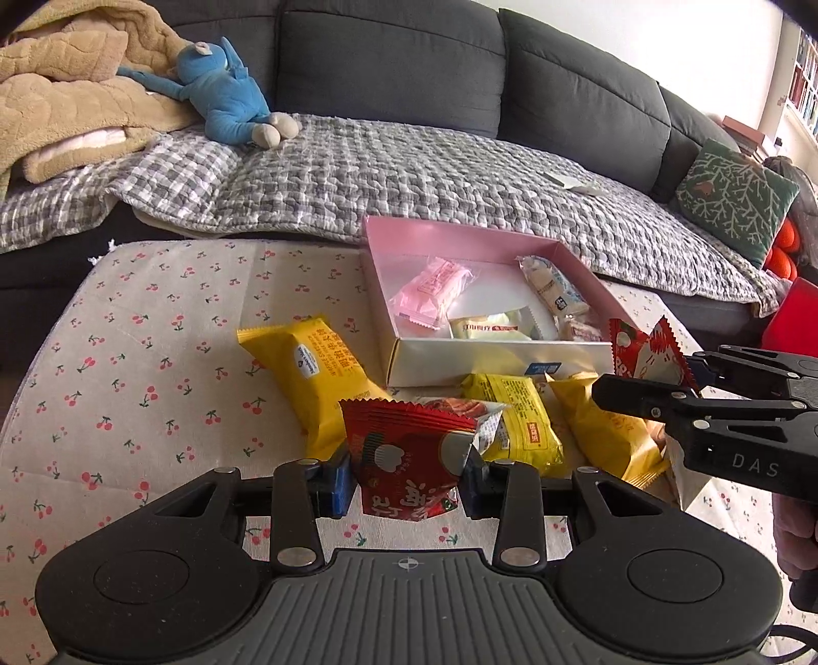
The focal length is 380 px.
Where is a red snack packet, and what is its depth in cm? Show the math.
Pixel: (407, 451)
Endpoints: (350, 454), (463, 468)
Apparent size = sqrt((463 - 350)^2 + (468 - 454)^2) = 114 px
Actual size: about 3.8 cm
Distance from the camera = focal length * actual size / apparent size = 380 * 3.8 / 114 = 12.7 cm
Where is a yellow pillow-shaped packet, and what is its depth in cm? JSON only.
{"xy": [313, 368], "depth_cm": 22.8}
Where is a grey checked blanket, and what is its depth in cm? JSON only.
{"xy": [342, 172], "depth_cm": 44.0}
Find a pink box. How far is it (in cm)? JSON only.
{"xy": [415, 356], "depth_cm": 26.1}
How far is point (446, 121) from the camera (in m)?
0.790
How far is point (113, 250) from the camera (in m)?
0.338
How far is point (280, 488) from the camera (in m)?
0.084
